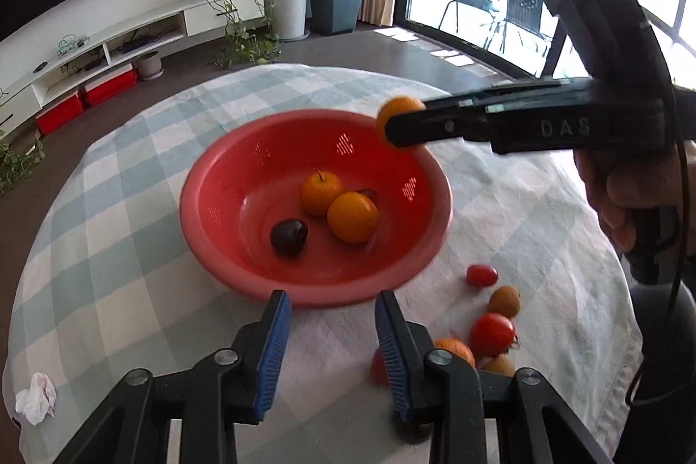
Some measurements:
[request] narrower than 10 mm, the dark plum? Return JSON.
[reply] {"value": false}
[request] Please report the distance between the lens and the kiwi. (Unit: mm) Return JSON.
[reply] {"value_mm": 194}
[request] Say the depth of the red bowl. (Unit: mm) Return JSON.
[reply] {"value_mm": 240}
